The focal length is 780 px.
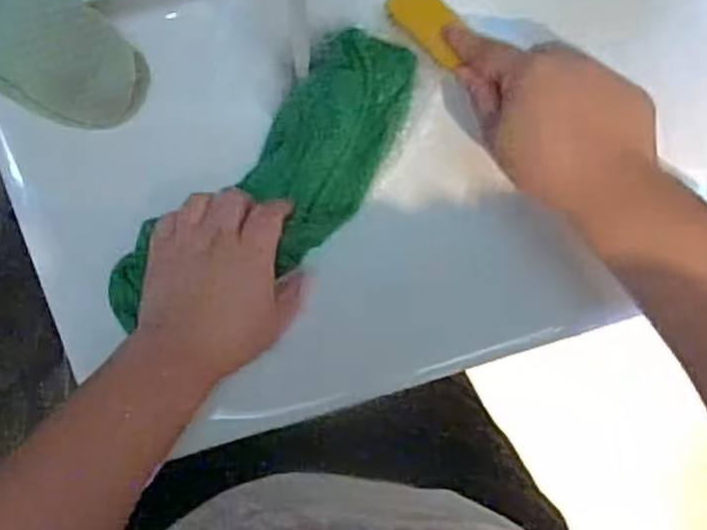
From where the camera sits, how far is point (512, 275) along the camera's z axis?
0.58m

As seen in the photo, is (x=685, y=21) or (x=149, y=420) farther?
(x=685, y=21)

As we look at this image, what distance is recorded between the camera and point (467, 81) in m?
0.53

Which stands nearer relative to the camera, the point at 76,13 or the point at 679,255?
the point at 679,255

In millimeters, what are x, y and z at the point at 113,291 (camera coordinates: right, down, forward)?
(-168, 19, 528)

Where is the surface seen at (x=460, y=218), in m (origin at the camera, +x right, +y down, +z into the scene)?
(0.070, -0.035, 0.591)

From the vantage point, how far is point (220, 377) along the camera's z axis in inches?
19.94

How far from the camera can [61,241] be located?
53.4 centimetres

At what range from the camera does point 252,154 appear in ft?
2.02

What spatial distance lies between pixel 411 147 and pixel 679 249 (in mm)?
214

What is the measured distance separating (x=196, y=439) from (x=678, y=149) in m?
0.36

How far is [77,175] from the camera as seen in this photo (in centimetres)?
54.3

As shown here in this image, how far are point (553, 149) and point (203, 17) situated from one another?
26.6 centimetres

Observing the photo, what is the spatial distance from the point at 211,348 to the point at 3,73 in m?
0.24

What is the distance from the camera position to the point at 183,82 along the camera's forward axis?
0.58 meters

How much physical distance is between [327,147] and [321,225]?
0.06m

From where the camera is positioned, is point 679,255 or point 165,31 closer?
point 679,255

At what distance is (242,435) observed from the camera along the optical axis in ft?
1.69

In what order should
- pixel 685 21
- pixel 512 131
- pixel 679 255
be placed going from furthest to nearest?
pixel 685 21 → pixel 512 131 → pixel 679 255

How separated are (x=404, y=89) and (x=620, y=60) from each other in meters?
0.14

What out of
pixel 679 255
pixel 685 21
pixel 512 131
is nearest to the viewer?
pixel 679 255

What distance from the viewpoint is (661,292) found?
44.1 centimetres

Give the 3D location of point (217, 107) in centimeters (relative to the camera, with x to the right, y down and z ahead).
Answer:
(-10.7, -12.3, 59.5)
